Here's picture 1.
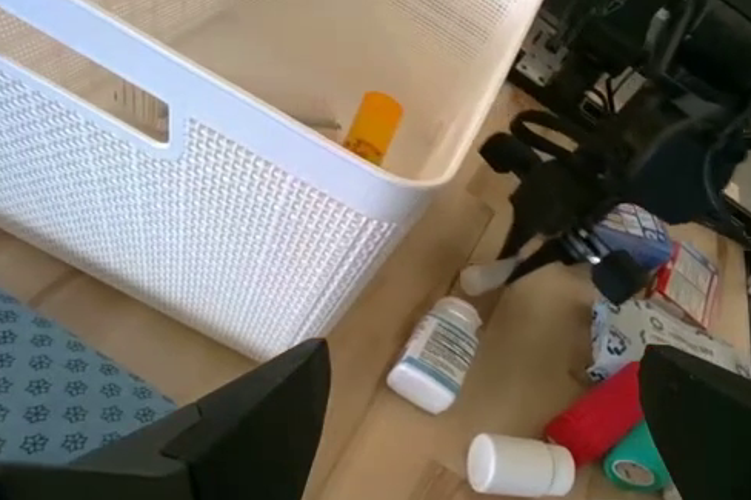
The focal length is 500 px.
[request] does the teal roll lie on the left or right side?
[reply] right
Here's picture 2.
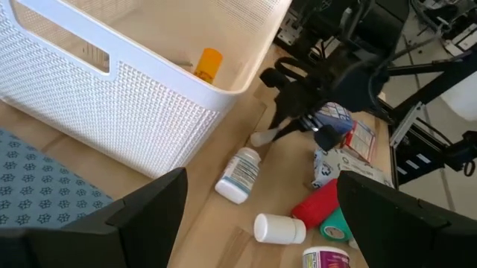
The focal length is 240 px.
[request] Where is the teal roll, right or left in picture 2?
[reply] right
